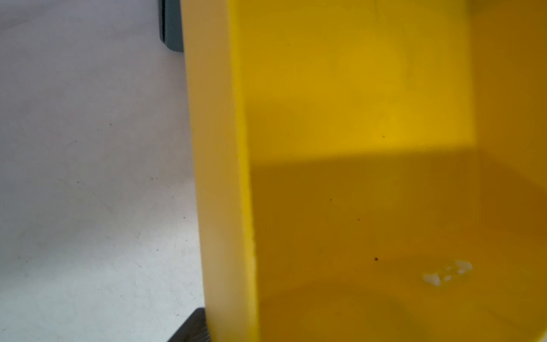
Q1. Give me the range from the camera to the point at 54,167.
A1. 13.2 centimeters.

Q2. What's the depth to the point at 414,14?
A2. 13.5 centimeters.

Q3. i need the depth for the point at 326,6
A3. 12.0 centimeters.

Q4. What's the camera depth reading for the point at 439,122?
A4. 14.6 centimeters.

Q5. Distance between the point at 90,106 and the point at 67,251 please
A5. 7.0 centimeters.

